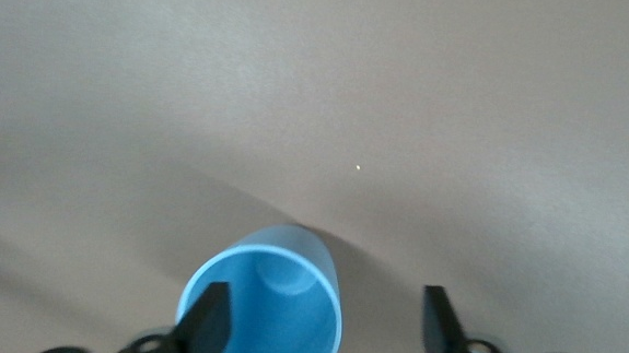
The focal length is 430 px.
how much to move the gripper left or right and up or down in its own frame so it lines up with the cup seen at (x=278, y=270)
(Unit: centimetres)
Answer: 4.4 centimetres left; 3.2 centimetres down
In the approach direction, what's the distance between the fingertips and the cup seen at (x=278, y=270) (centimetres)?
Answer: ~14.1 centimetres
